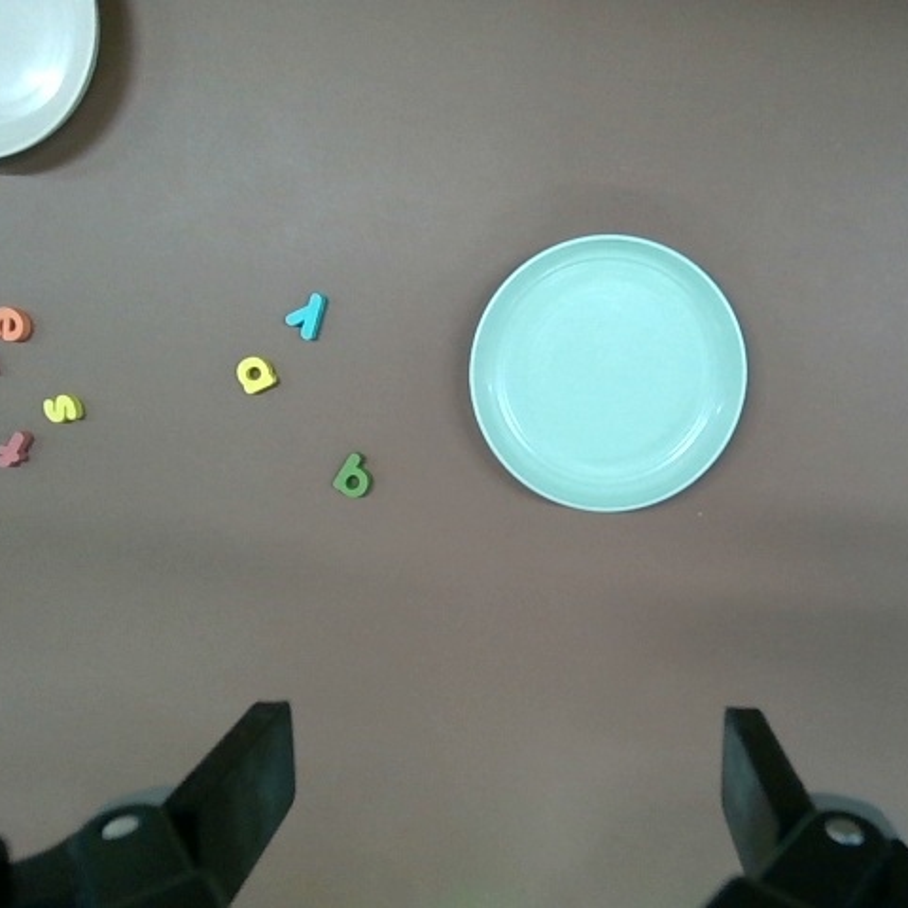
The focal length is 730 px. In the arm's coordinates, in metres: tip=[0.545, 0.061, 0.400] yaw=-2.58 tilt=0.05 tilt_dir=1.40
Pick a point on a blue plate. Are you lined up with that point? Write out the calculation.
Blue plate: at (610, 358)
Spot straight below the gripper: (562, 454)
Error right in the image ≈ 0.036 m
Error up in the image ≈ 0.072 m
Image right, in the arm's axes = (cos(yaw), sin(yaw)) = (cos(-2.58), sin(-2.58)) = (-0.846, -0.533)
Image up, in the arm's axes = (-sin(yaw), cos(yaw)) = (0.533, -0.846)
Move = error right × image right + error up × image up = 0.036 × (-0.846, -0.533) + 0.072 × (0.533, -0.846) = (0.008, -0.080) m
New position = tip + move = (0.545, 0.061) + (0.008, -0.080) = (0.553, -0.019) m
Length of the move = √(0.008² + (-0.080)²) = 0.080 m
Lined up (within 0.02 m)? 0.080 ≥ 0.02, so no
